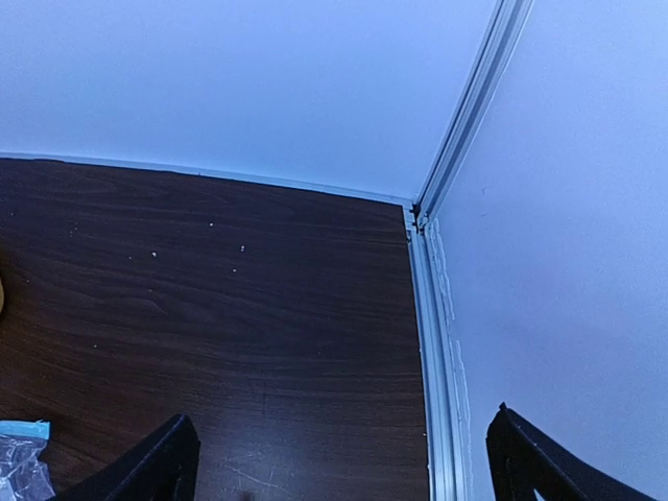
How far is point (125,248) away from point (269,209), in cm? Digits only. 20.3
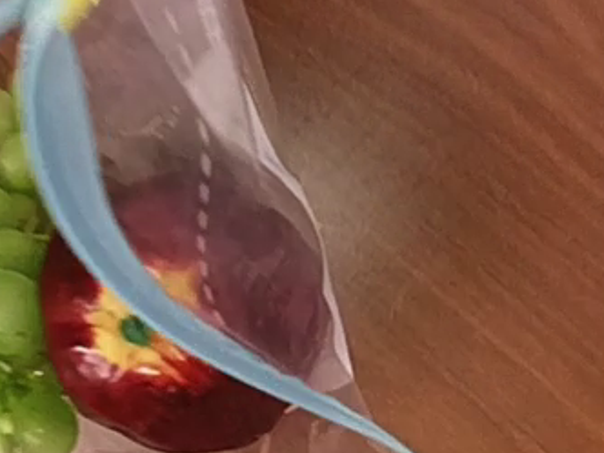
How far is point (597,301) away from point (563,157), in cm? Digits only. 6.8
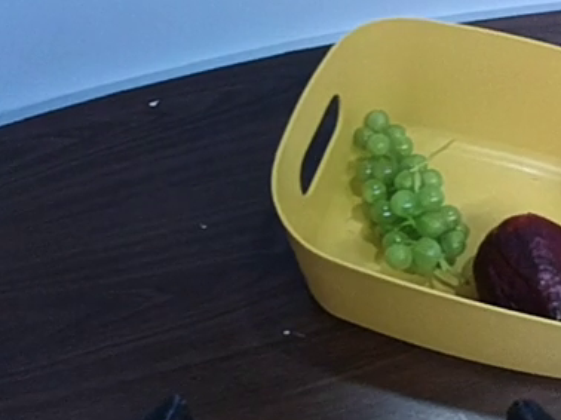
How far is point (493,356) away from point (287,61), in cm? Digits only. 34.8
